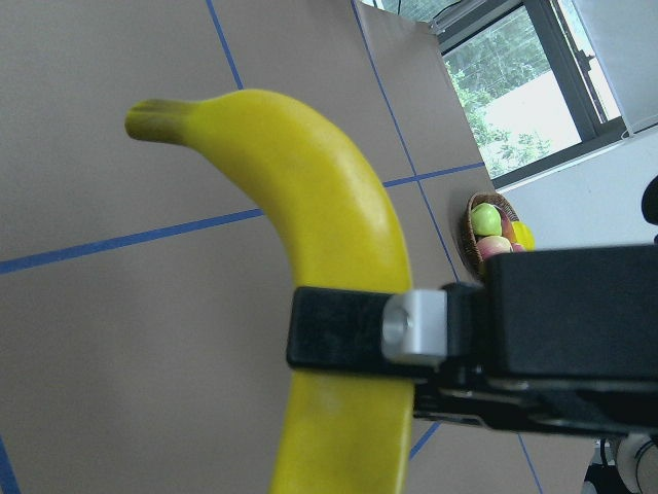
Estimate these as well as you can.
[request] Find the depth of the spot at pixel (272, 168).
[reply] 16 centimeters.
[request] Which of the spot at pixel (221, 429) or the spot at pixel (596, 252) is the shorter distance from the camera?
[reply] The spot at pixel (596, 252).
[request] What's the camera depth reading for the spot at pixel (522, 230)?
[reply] 112 centimeters.
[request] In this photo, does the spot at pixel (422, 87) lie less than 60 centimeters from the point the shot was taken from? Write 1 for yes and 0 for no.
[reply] 0
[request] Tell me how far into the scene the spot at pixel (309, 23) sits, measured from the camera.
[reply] 84 centimeters.
